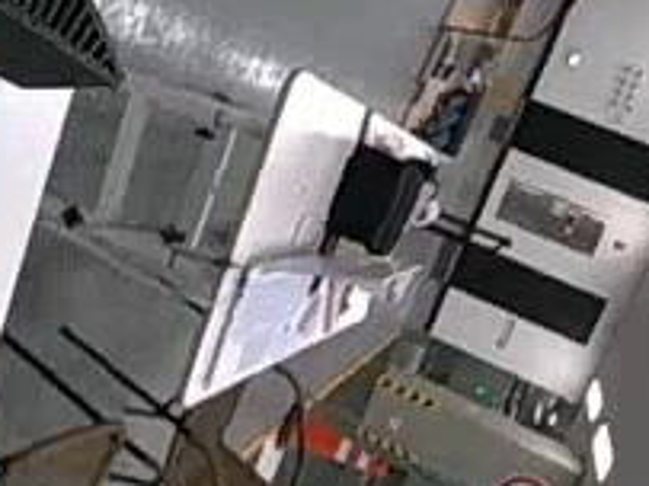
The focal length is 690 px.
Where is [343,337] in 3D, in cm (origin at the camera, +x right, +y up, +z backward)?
(18.9, -87.0, -632.0)

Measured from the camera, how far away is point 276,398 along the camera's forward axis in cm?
497.7

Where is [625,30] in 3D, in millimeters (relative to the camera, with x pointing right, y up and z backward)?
(4180, 2953, -9500)

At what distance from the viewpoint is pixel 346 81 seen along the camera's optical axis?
3.395 meters

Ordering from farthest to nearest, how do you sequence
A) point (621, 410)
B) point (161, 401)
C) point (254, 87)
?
point (621, 410), point (161, 401), point (254, 87)

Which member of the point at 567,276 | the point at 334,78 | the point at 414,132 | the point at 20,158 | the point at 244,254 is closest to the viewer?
the point at 20,158

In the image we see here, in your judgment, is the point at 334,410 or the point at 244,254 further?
the point at 334,410

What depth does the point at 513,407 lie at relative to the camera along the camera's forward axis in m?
9.977

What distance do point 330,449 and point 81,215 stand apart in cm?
393.7

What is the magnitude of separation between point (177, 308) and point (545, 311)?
27.106 feet

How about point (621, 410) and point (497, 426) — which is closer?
point (621, 410)

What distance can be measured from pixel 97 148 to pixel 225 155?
0.571m

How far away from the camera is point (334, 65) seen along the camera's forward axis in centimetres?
314.9

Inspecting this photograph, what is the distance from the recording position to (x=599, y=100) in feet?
31.774

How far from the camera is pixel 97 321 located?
86.26 inches

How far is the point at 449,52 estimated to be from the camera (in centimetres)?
475.3

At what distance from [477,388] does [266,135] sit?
9.668 metres

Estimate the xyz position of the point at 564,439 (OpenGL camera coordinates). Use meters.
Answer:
(3.510, -2.872, -9.681)

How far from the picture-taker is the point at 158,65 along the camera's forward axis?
6.599ft

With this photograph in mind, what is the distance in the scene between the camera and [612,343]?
31.053 ft

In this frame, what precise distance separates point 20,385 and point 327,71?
72.79 inches

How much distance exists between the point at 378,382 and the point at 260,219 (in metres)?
7.444
